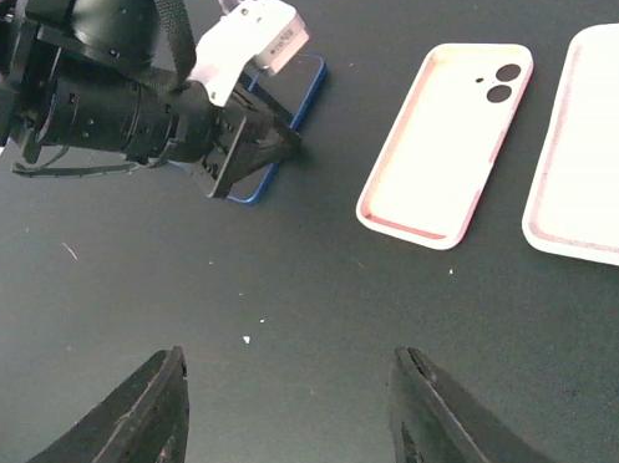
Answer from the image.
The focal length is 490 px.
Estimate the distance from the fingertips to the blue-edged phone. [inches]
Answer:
14.9 inches
